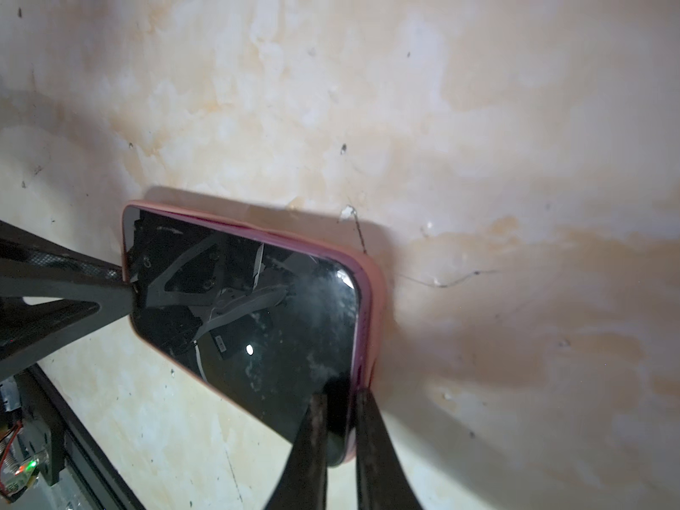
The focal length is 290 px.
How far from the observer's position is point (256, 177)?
0.118 meters

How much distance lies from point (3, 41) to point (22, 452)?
367 mm

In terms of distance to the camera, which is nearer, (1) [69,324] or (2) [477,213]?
(2) [477,213]

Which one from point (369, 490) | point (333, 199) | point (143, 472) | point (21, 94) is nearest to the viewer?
point (369, 490)

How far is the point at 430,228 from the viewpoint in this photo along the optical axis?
8.7 centimetres

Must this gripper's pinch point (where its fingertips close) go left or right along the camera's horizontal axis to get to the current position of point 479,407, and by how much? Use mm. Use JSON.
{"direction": "right", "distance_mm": 43}

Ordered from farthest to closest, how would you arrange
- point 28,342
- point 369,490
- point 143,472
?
point 143,472, point 28,342, point 369,490

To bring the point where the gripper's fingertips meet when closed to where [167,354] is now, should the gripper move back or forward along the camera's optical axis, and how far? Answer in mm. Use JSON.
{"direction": "forward", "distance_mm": 51}

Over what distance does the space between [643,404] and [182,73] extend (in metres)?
0.196

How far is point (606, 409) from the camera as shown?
2.89 inches

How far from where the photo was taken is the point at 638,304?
6.7cm

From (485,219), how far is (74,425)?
0.357m

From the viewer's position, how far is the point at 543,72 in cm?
6.9

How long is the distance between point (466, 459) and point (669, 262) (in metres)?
0.074

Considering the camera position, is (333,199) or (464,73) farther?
(333,199)

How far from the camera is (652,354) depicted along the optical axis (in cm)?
6.7

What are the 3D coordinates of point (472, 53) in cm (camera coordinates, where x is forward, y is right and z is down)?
(7.5, 3.6, -5.1)

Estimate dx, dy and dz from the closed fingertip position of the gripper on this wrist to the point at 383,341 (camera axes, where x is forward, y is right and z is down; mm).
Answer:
(4, 16, -18)

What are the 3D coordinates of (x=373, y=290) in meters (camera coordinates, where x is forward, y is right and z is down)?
(0.090, 0.010, 0.010)

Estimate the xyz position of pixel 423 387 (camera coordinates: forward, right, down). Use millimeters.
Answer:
(96, 27, 41)

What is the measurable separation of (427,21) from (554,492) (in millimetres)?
129

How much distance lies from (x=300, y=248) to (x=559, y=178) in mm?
73

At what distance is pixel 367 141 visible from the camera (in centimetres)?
9.3

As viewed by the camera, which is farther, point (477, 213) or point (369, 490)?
point (477, 213)

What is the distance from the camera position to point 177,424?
6.85 inches

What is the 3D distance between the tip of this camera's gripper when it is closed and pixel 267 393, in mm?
31

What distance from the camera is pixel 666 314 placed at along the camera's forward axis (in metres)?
0.065
